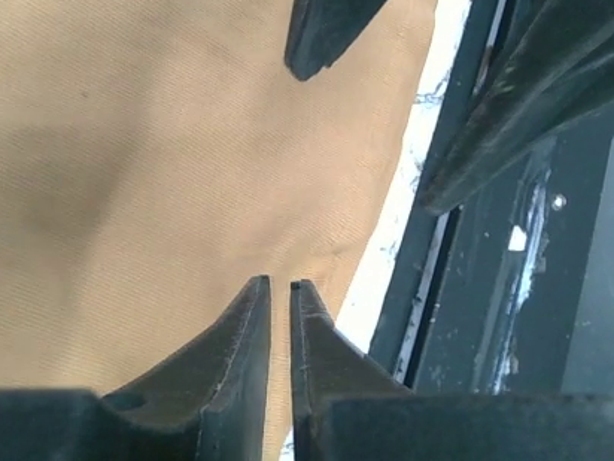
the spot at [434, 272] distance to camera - 33 cm.
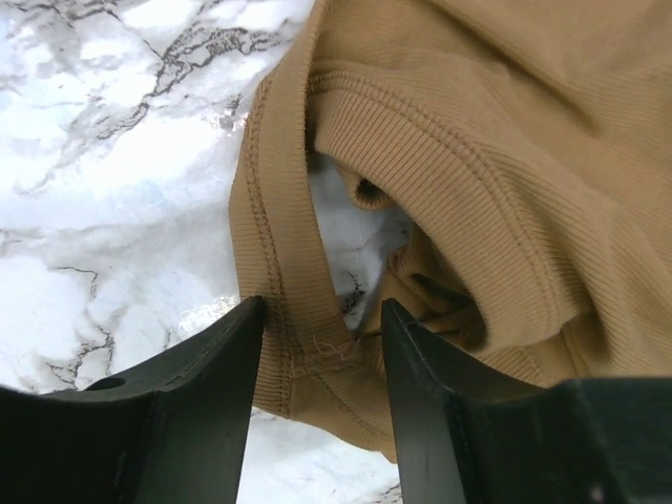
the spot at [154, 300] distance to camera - 16 cm.
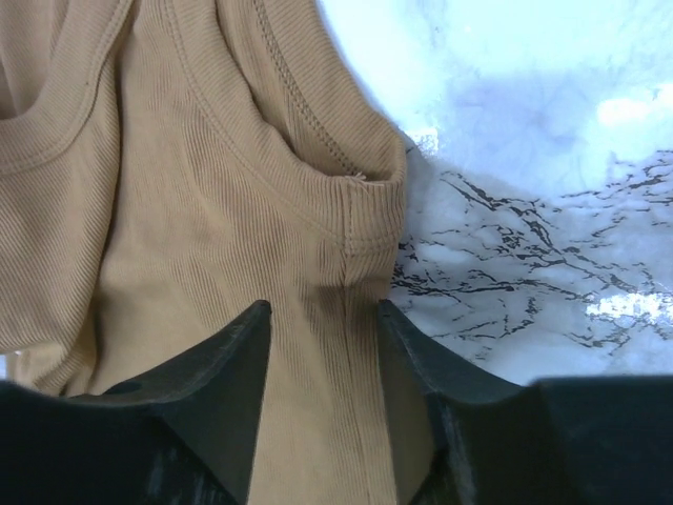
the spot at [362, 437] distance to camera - 17 cm.
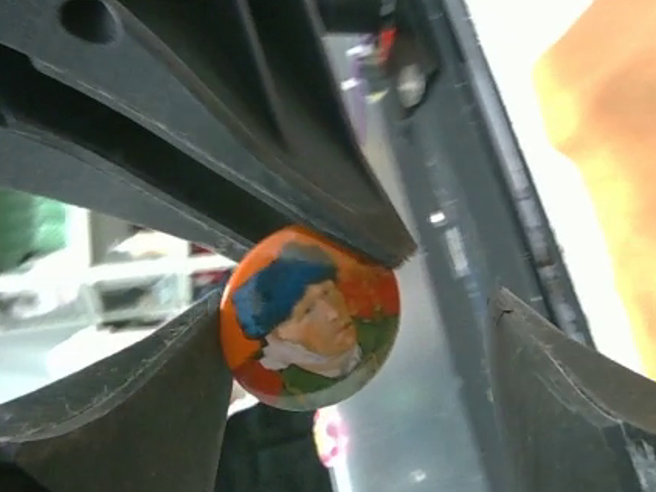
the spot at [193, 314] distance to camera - 13 cm.
